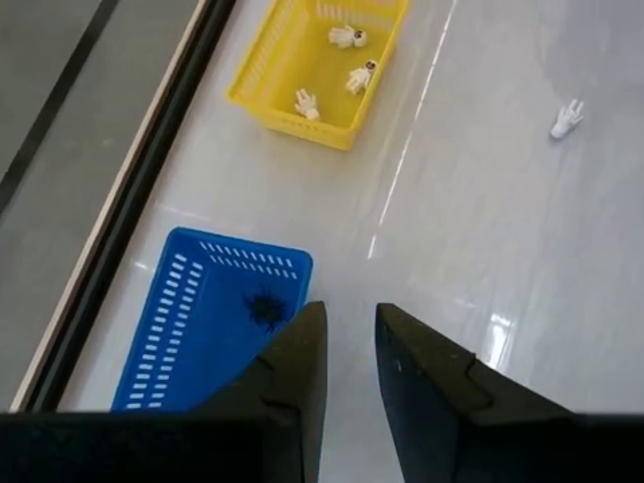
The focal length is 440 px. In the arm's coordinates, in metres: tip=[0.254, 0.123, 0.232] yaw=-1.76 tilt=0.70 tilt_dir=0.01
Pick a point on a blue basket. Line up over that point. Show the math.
Blue basket: at (195, 322)
Spot straight below the gripper: (380, 370)
Error right in the image ≈ -0.148 m
Error up in the image ≈ 0.040 m
Image right, in the arm's axes = (cos(yaw), sin(yaw)) = (cos(-1.76), sin(-1.76)) = (-0.188, -0.982)
Image up, in the arm's axes = (-sin(yaw), cos(yaw)) = (0.982, -0.188)
Move = error right × image right + error up × image up = -0.148 × (-0.188, -0.982) + 0.040 × (0.982, -0.188) = (0.067, 0.138) m
Target = tip + move = (0.254, 0.123) + (0.067, 0.138) = (0.321, 0.261) m
Length of the move = √(0.067² + 0.138²) = 0.153 m
Lined up to begin with (within 0.02 m)? 0.153 ≥ 0.02, so no
